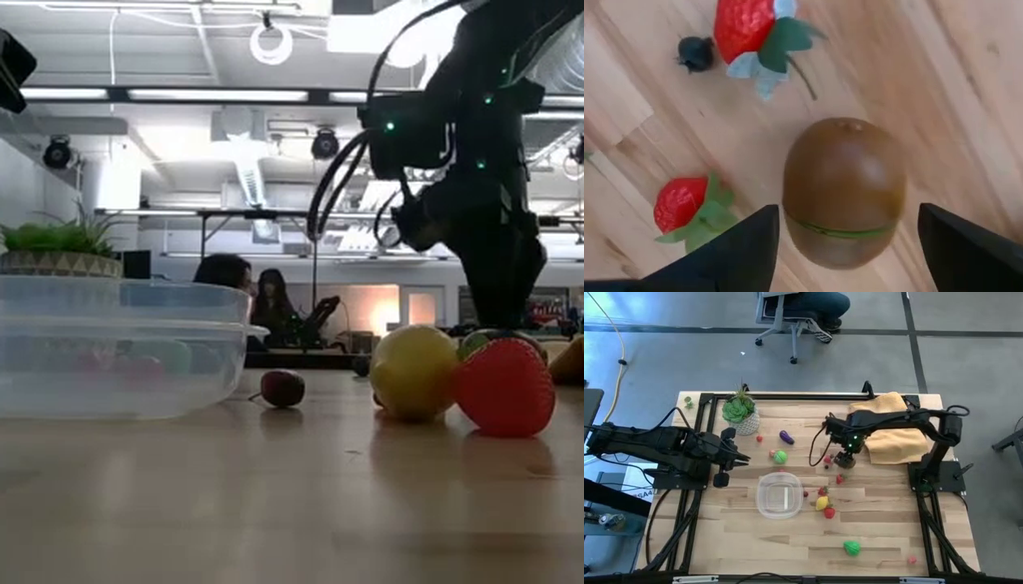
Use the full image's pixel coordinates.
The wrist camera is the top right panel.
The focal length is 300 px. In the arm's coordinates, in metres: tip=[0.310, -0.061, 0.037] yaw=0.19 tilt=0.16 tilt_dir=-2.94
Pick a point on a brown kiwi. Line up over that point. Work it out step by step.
Brown kiwi: at (844, 191)
Spot straight below the gripper: (852, 216)
Error right in the image: about -0.003 m
Error up in the image: about 0.009 m
Image right, in the arm's axes = (cos(yaw), sin(yaw)) = (cos(0.19), sin(0.19)) = (0.982, 0.189)
Image up, in the arm's axes = (-sin(yaw), cos(yaw)) = (-0.189, 0.982)
Move = error right * image right + error up * image up = -0.003 * (0.982, 0.189) + 0.009 * (-0.189, 0.982) = (-0.005, 0.008) m
Target = tip + move = (0.310, -0.061) + (-0.005, 0.008) = (0.305, -0.053) m
Length of the move = sqrt((-0.005)^2 + 0.008^2) = 0.009 m
Lined up before moving (within 0.02 m)? 0.009 < 0.02, so yes
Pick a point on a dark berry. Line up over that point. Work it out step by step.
Dark berry: at (694, 52)
Spot straight below the gripper: (852, 216)
Error right in the image: about -0.071 m
Error up in the image: about 0.055 m
Image right, in the arm's axes = (cos(yaw), sin(yaw)) = (cos(0.19), sin(0.19)) = (0.982, 0.189)
Image up, in the arm's axes = (-sin(yaw), cos(yaw)) = (-0.189, 0.982)
Move = error right * image right + error up * image up = -0.071 * (0.982, 0.189) + 0.055 * (-0.189, 0.982) = (-0.080, 0.041) m
Target = tip + move = (0.310, -0.061) + (-0.080, 0.041) = (0.230, -0.020) m
Length of the move = sqrt((-0.080)^2 + 0.041^2) = 0.090 m
Lined up before moving (within 0.02 m)? 0.090 >= 0.02, so no
